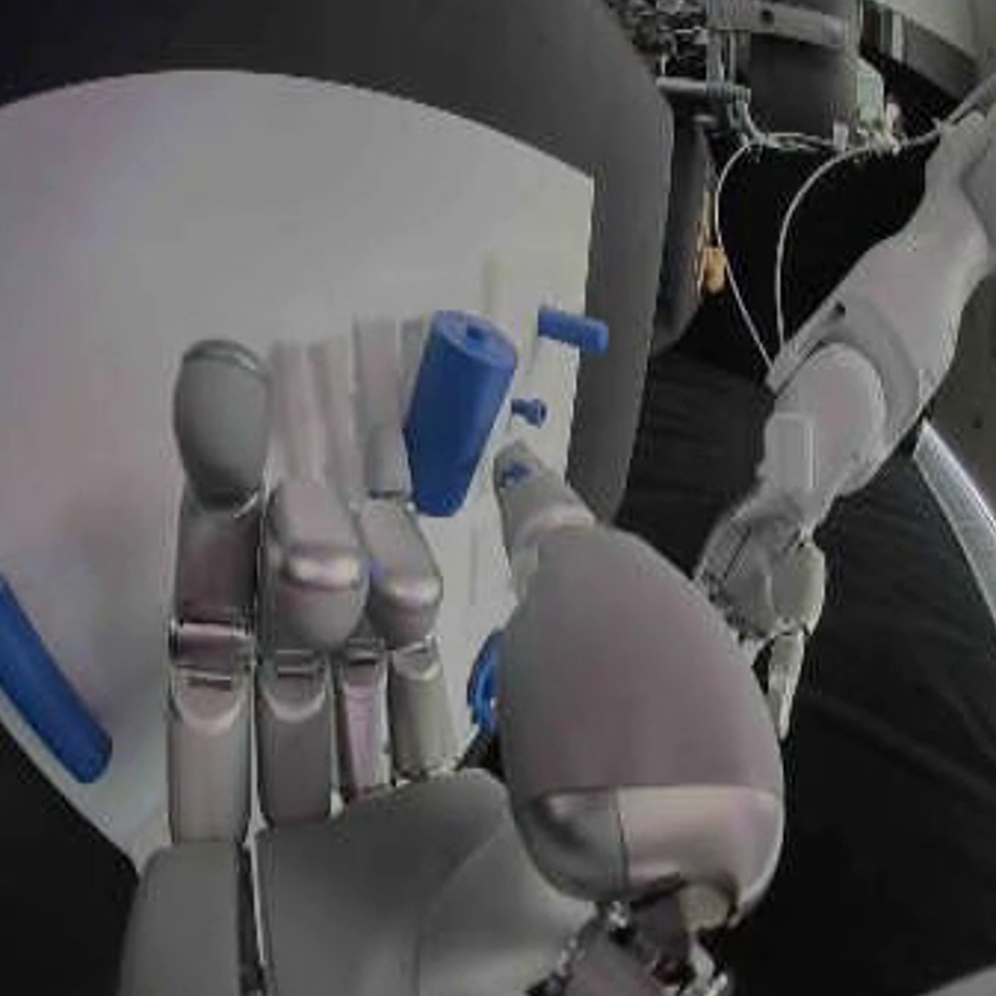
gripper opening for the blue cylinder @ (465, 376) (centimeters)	3.0
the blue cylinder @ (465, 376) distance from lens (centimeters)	13.1
